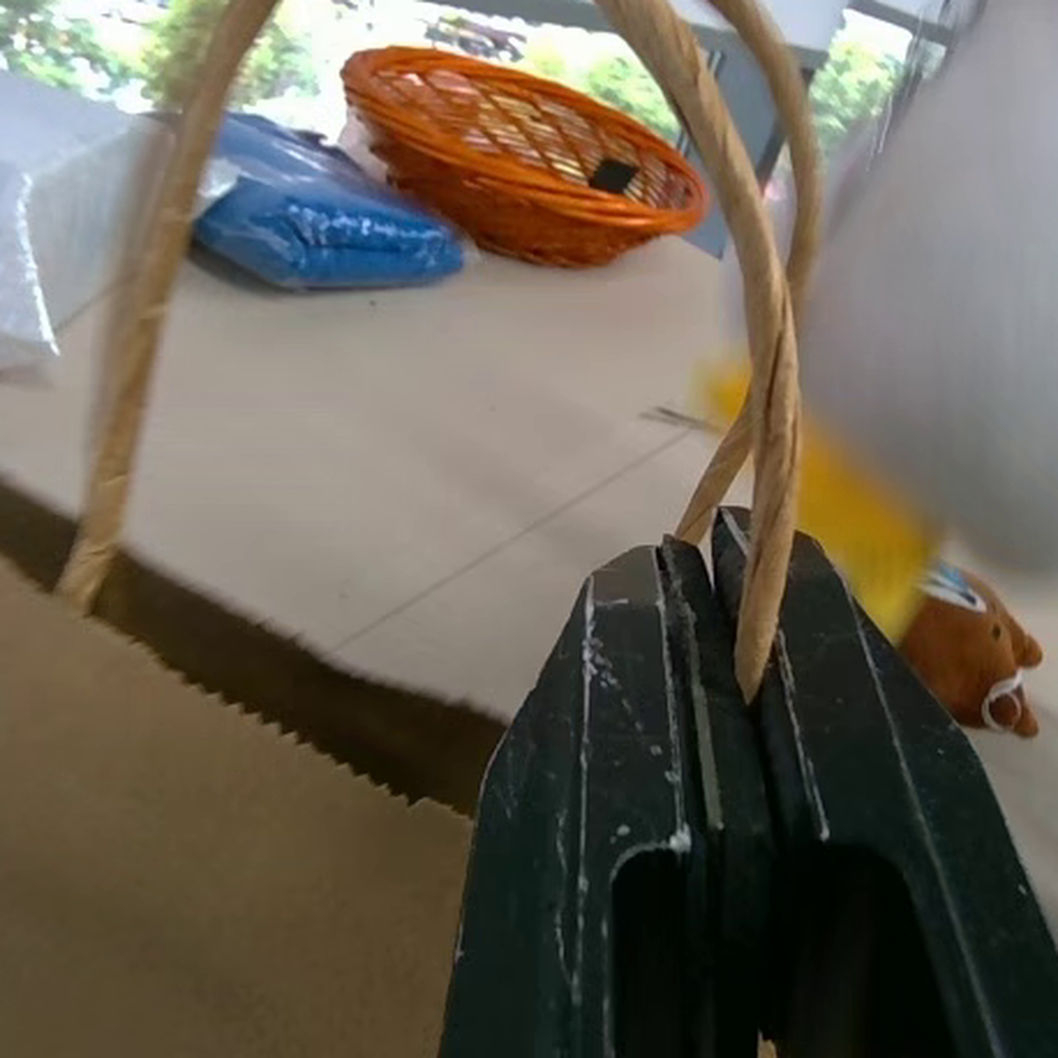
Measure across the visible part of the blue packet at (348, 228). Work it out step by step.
True span ≈ 13.6 cm
Opposite edges: (229, 189), (461, 266)
Apparent span = √((461 - 229)² + (266 - 189)²) = 244 px
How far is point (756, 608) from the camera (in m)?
0.068
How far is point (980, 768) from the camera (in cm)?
6.1
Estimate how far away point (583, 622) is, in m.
0.072
